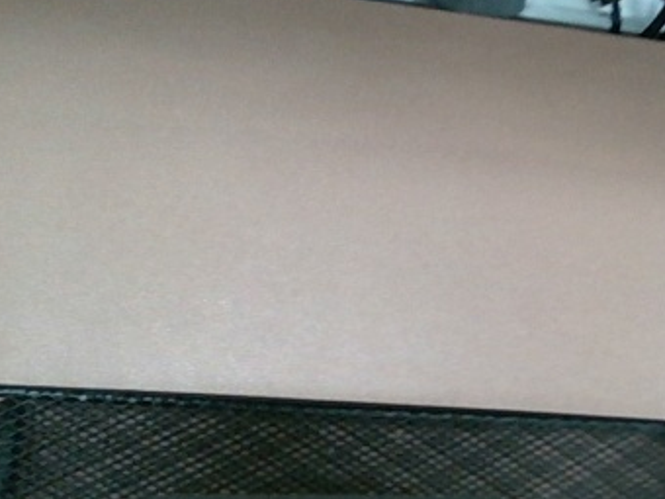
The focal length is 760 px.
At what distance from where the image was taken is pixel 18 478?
0.252 m

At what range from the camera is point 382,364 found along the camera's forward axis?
27.2cm

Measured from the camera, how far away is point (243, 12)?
0.969 ft

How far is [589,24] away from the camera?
0.315 meters

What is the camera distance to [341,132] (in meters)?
0.289

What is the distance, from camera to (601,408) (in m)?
0.275

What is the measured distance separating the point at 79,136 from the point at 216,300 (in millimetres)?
77

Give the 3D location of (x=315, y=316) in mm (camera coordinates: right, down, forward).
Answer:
(-6, 24, 274)

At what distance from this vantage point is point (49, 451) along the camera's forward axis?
0.835 ft

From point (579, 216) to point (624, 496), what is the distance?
106 mm

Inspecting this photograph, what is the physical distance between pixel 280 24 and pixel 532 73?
0.331ft

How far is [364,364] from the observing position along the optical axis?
0.271 metres

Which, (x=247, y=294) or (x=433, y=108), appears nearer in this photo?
(x=247, y=294)

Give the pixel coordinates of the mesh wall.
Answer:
(337,449)

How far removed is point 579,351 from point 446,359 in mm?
52

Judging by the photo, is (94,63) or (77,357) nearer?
(77,357)

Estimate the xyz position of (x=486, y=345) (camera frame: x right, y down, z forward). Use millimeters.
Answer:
(57, 36, 276)
